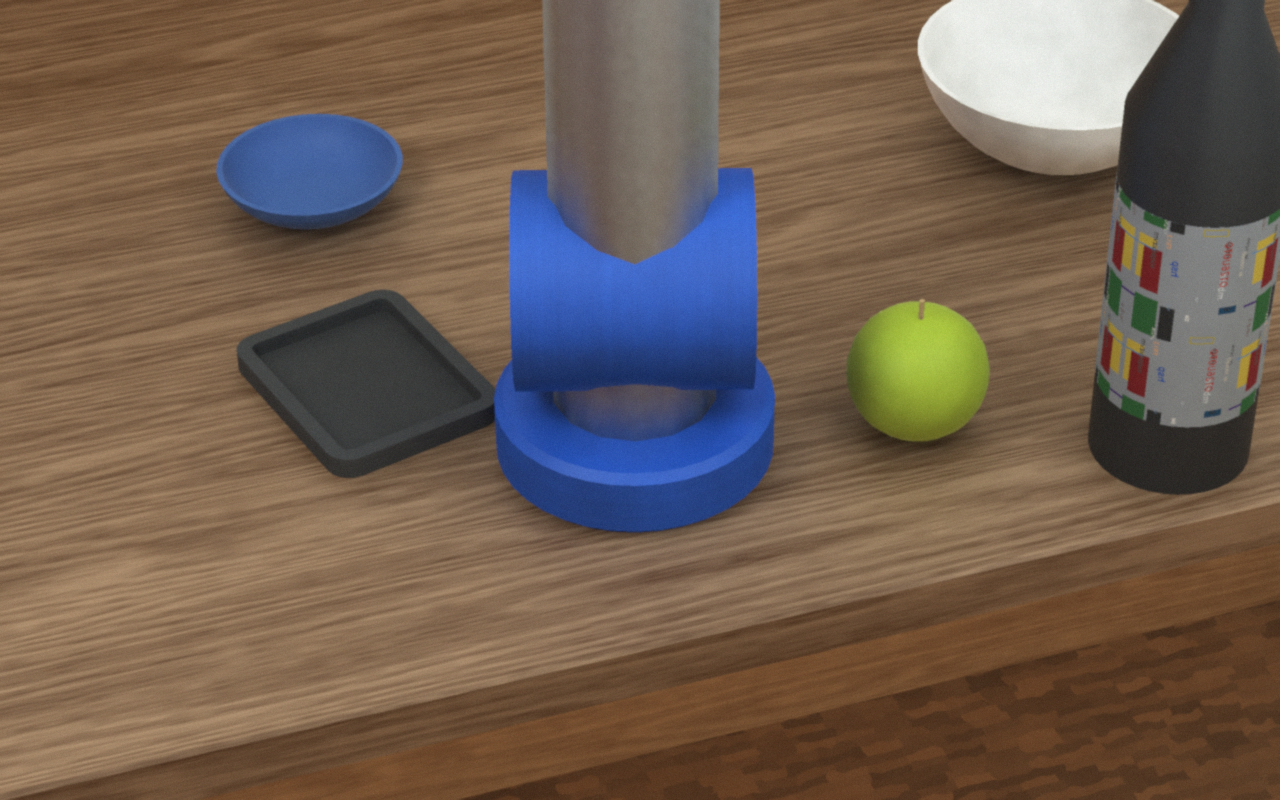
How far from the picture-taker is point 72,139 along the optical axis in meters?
1.616

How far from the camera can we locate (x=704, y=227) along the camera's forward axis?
1.294 m

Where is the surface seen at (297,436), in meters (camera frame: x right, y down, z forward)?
(-0.164, 0.017, 1.407)

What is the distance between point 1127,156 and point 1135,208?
2.3cm

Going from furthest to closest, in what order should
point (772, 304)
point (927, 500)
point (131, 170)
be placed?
point (131, 170) → point (772, 304) → point (927, 500)

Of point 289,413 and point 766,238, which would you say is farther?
point 766,238

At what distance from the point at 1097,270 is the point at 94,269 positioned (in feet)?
1.692

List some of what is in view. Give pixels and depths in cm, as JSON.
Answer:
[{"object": "bowl", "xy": [1040, 75], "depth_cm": 164.1}]

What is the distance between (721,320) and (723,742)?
43.39 inches

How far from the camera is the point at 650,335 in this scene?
4.255 feet

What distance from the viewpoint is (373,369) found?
4.738 ft

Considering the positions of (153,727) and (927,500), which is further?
(927,500)

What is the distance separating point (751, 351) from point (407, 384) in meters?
0.210

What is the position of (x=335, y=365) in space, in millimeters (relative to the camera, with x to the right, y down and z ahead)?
(-149, -17, 1447)

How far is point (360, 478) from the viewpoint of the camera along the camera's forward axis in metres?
1.382

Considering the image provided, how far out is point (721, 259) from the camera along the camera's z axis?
129.0 cm

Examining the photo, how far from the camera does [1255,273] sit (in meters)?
1.300

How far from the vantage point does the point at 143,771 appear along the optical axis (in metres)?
1.236
